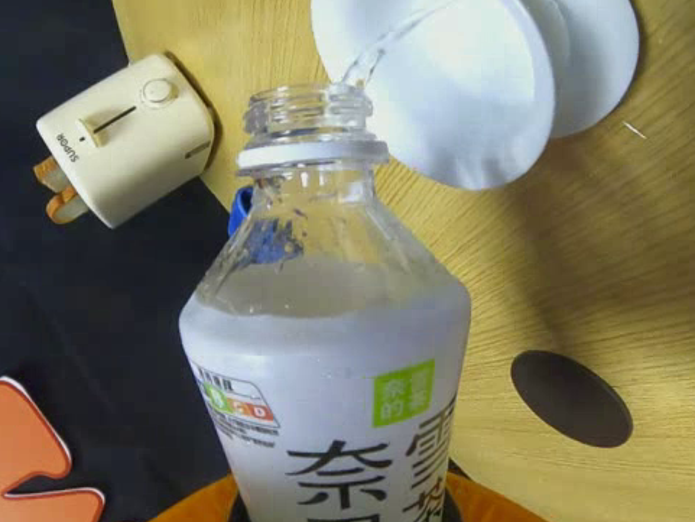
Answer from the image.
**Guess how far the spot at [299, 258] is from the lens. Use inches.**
3.3 inches

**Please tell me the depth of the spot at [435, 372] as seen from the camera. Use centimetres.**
8.1 centimetres

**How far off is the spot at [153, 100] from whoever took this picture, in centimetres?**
41.3 centimetres

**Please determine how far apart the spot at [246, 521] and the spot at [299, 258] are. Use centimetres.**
8.4 centimetres

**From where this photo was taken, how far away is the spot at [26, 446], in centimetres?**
44.0 centimetres

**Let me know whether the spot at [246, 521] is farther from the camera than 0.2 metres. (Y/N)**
N

